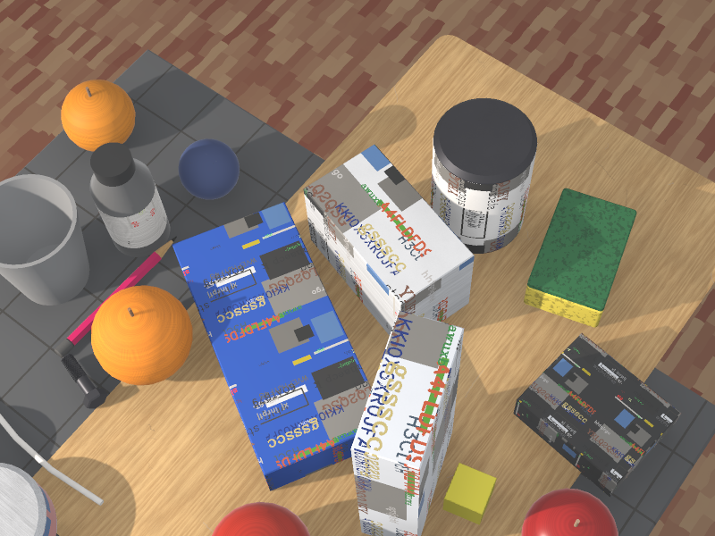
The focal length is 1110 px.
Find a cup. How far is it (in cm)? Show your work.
Pixel: (37, 234)
Edges: (44, 176), (44, 305)
Size in pixels = 305 - 176 = 129 px
Physical size ~ 10.2 cm
Depth = focal length * physical size / size in pixels = 1110 * 10.2 / 129 = 87.8 cm
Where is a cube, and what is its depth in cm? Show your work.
Pixel: (469, 493)
Edges: (460, 515), (478, 471)
Size in pixels = sqrt((478 - 460)**2 + (515 - 471)**2) = 48 px
Physical size ~ 3.3 cm
Depth = focal length * physical size / size in pixels = 1110 * 3.3 / 48 = 76.3 cm
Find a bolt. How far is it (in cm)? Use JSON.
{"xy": [84, 383], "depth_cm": 81.7}
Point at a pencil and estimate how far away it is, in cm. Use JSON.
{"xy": [128, 282], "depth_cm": 86.1}
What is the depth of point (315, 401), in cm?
77.6
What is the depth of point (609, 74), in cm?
190.7
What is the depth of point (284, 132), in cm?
187.5
